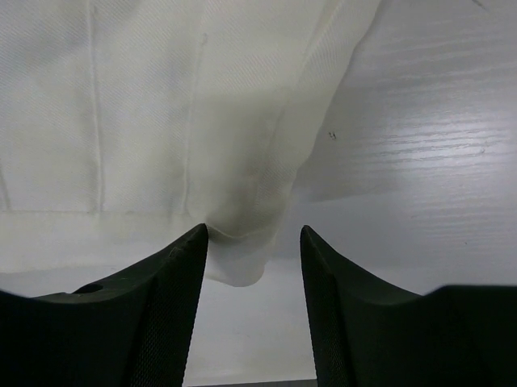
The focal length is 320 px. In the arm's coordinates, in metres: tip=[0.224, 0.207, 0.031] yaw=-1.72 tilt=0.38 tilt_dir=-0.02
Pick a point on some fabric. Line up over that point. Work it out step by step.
Fabric: pixel (158, 117)
Going straight down, the gripper lands at: (256, 213)
Error right in the picture ≈ -0.045 m
Error up in the picture ≈ 0.049 m
Picture right, in the arm's axes = (cos(yaw), sin(yaw)) = (cos(-1.72), sin(-1.72)) = (-0.149, -0.989)
Picture up, in the arm's axes = (-sin(yaw), cos(yaw)) = (0.989, -0.149)
Move = error right × picture right + error up × picture up = -0.045 × (-0.149, -0.989) + 0.049 × (0.989, -0.149) = (0.055, 0.037) m
Goal = tip + move = (0.224, 0.207) + (0.055, 0.037) = (0.279, 0.244) m
Length of the move = √(0.055² + 0.037²) = 0.066 m
Lined up before the move (within 0.02 m)? 0.066 ≥ 0.02, so no
